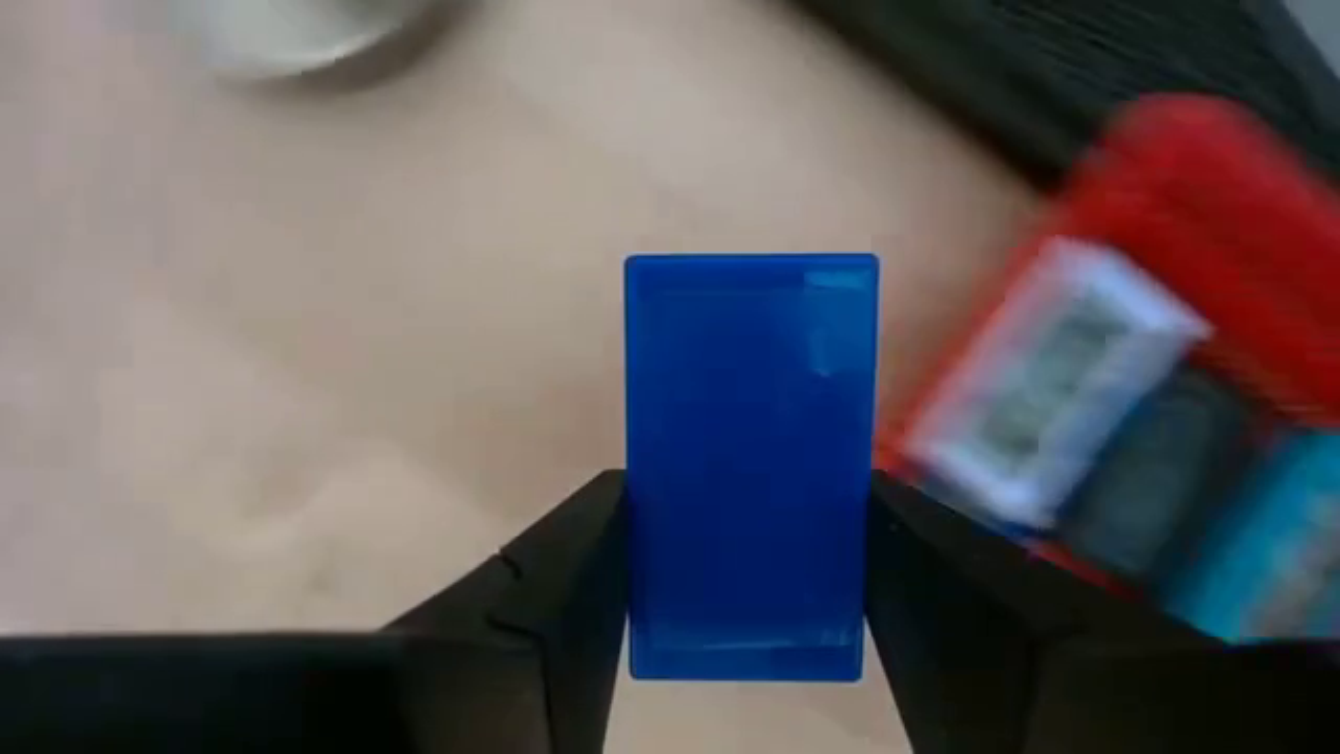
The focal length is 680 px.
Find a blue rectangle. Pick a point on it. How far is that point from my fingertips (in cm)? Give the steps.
Where the fingertips would meet: pixel (739, 495), depth ~ 10.9 cm
Blue rectangle: pixel (746, 325), depth ~ 9.1 cm
Ahead = object depth - fingertip depth = 9.1 - 10.9 = -1.8 cm
Right of the fingertips ~ -0.1 cm
Down from the fingertips ~ -2.6 cm
Distance = sqrt(ahead**2 + right**2 + down**2) = sqrt((-1.8)**2 + (-0.1)**2 + (-2.6)**2) = 3.2 cm
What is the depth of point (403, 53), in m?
0.175
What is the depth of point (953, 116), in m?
0.183
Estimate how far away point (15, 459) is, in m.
0.177
